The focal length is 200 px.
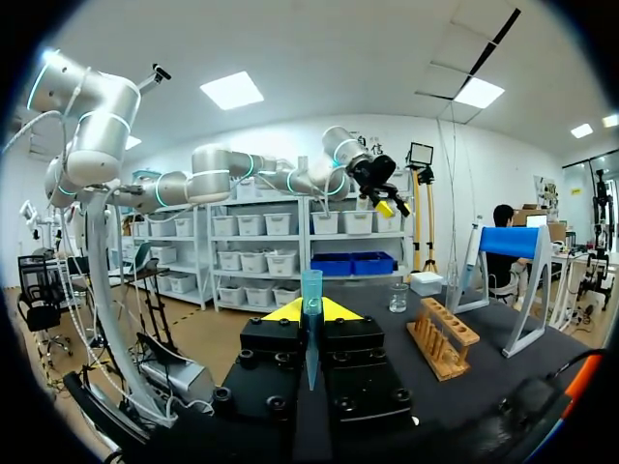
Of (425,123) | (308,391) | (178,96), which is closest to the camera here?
(308,391)

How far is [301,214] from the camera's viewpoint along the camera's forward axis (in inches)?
83.21

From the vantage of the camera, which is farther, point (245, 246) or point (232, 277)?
point (245, 246)

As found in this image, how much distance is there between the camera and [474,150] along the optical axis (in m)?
2.311

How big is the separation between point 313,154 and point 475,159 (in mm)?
2540

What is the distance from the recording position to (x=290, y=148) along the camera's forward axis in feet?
8.833

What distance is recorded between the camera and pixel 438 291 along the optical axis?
679mm

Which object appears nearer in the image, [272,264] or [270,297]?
[272,264]

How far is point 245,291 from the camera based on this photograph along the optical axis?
7.496 feet

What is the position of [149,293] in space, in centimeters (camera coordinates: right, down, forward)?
(-277.8, 114.8, 247.9)

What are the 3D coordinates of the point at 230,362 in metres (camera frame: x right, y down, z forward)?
(-0.664, 1.094, 1.269)

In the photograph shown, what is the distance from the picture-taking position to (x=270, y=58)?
1.461 metres

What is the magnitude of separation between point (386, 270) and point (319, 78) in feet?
7.161

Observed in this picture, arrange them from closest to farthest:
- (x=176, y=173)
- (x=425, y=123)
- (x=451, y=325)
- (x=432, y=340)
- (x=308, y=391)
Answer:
(x=308, y=391) → (x=451, y=325) → (x=432, y=340) → (x=176, y=173) → (x=425, y=123)

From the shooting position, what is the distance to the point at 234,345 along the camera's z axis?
59.89 inches

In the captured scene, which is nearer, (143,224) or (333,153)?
(333,153)

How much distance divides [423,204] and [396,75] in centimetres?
164.2

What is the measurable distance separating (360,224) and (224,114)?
237.8cm

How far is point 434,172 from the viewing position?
2.409 meters

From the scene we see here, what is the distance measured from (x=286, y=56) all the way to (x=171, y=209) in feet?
8.136

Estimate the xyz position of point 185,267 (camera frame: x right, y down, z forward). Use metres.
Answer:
(-1.800, 0.585, 2.416)

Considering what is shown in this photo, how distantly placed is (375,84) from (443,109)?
1.155 metres

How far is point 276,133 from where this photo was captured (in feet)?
8.964
